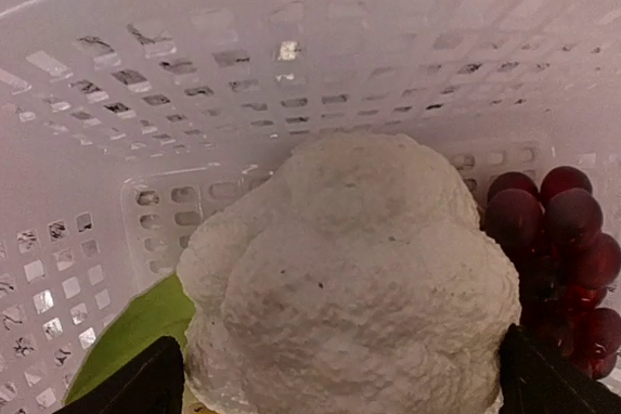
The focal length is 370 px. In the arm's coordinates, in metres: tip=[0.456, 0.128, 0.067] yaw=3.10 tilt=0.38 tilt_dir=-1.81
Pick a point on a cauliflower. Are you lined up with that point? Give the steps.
Cauliflower: at (352, 294)
Going straight down, the gripper lands at: (339, 360)
Error right in the picture: about 0.002 m
Error up in the picture: about 0.027 m
Picture right, in the arm's axes = (cos(yaw), sin(yaw)) = (cos(3.10), sin(3.10)) = (-0.999, 0.042)
Picture up, in the arm's axes = (-sin(yaw), cos(yaw)) = (-0.042, -0.999)
Move = error right * picture right + error up * picture up = 0.002 * (-0.999, 0.042) + 0.027 * (-0.042, -0.999) = (-0.003, -0.027) m
Goal = tip + move = (0.456, 0.128) + (-0.003, -0.027) = (0.453, 0.101) m
Length of the move = sqrt((-0.003)^2 + (-0.027)^2) = 0.027 m
Lined up (within 0.02 m)? 0.027 >= 0.02, so no
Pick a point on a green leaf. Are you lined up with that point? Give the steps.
Green leaf: at (163, 310)
Going straight down, the gripper lands at: (339, 360)
Error right in the picture: about -0.052 m
Error up in the picture: about 0.010 m
Picture right, in the arm's axes = (cos(yaw), sin(yaw)) = (cos(3.10), sin(3.10)) = (-0.999, 0.042)
Picture up, in the arm's axes = (-sin(yaw), cos(yaw)) = (-0.042, -0.999)
Move = error right * picture right + error up * picture up = -0.052 * (-0.999, 0.042) + 0.010 * (-0.042, -0.999) = (0.052, -0.012) m
Goal = tip + move = (0.456, 0.128) + (0.052, -0.012) = (0.508, 0.116) m
Length of the move = sqrt(0.052^2 + (-0.012)^2) = 0.053 m
Lined up (within 0.02 m)? 0.053 >= 0.02, so no
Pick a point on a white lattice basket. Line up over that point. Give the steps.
White lattice basket: at (177, 49)
Going straight down, the gripper lands at: (339, 360)
Error right in the picture: about -0.029 m
Error up in the picture: about 0.075 m
Picture right, in the arm's axes = (cos(yaw), sin(yaw)) = (cos(3.10), sin(3.10)) = (-0.999, 0.042)
Picture up, in the arm's axes = (-sin(yaw), cos(yaw)) = (-0.042, -0.999)
Move = error right * picture right + error up * picture up = -0.029 * (-0.999, 0.042) + 0.075 * (-0.042, -0.999) = (0.026, -0.076) m
Goal = tip + move = (0.456, 0.128) + (0.026, -0.076) = (0.482, 0.052) m
Length of the move = sqrt(0.026^2 + (-0.076)^2) = 0.080 m
Lined up before moving (within 0.02 m)? 0.080 >= 0.02, so no
